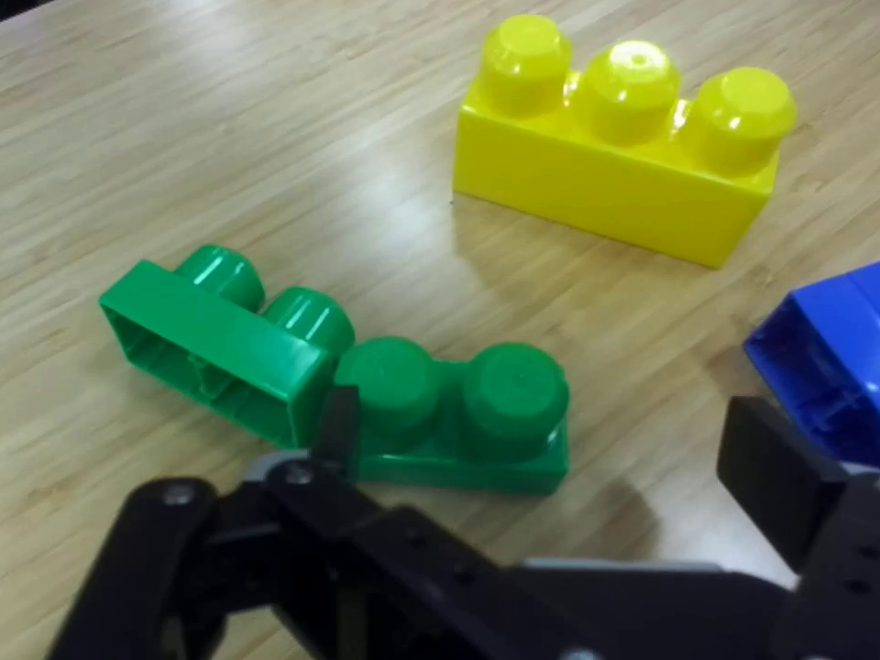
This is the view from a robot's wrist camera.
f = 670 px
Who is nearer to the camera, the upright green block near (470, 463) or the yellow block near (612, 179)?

the upright green block

